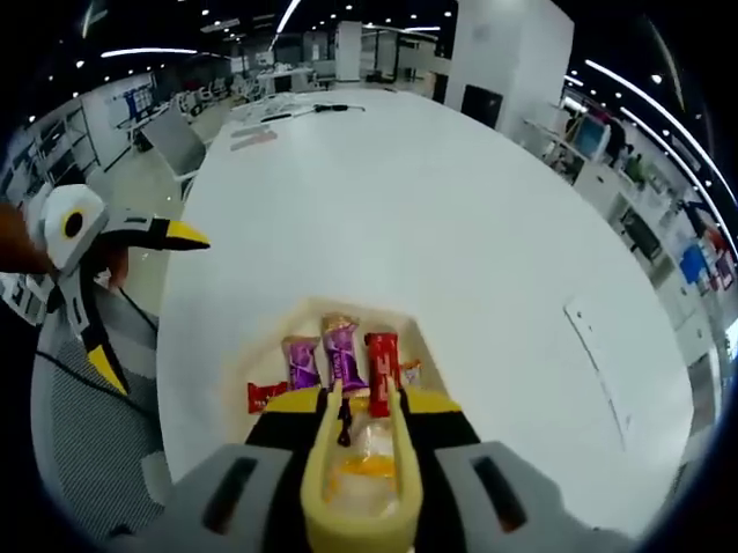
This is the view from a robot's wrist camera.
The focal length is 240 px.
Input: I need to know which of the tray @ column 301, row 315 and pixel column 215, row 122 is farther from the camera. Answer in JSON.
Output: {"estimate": "pixel column 215, row 122"}
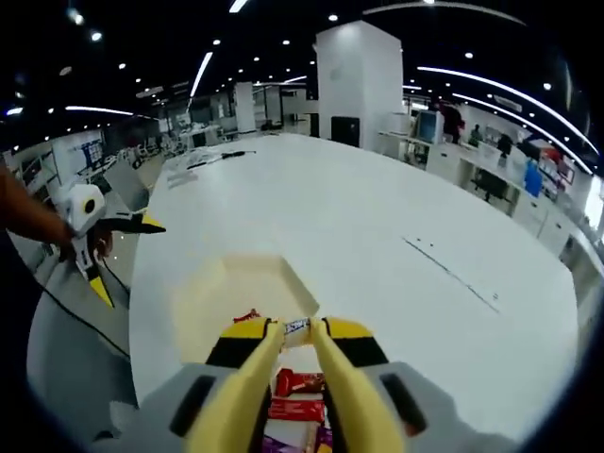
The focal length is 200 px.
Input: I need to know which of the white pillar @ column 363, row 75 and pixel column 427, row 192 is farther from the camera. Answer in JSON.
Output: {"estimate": "white pillar @ column 363, row 75"}
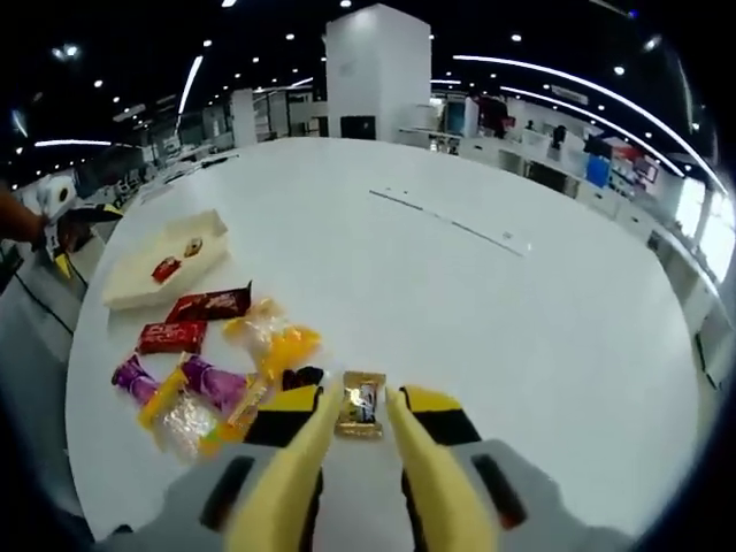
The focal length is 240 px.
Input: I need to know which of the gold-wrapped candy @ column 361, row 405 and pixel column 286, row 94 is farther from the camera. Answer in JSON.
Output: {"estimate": "pixel column 286, row 94"}
